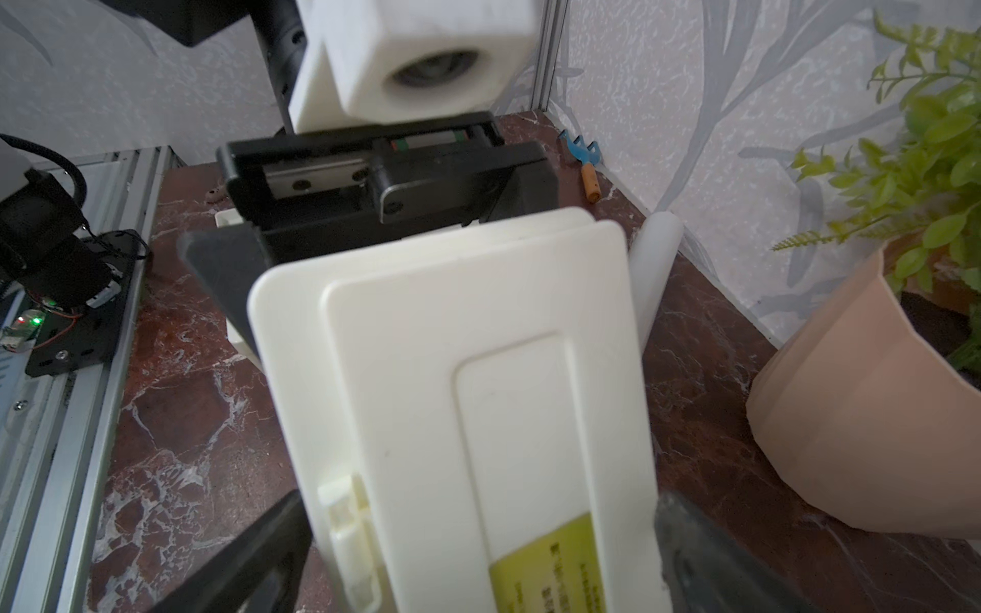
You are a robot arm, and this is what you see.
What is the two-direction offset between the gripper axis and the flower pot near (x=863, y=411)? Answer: right: 27.2 cm and down: 8.2 cm
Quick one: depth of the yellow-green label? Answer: 8.3 cm
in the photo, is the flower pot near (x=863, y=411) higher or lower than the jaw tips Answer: higher
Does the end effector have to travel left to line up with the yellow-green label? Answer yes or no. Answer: no
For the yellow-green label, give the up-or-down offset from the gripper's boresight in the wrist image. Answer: down: 0.3 cm
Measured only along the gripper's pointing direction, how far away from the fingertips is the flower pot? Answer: 12.8 cm
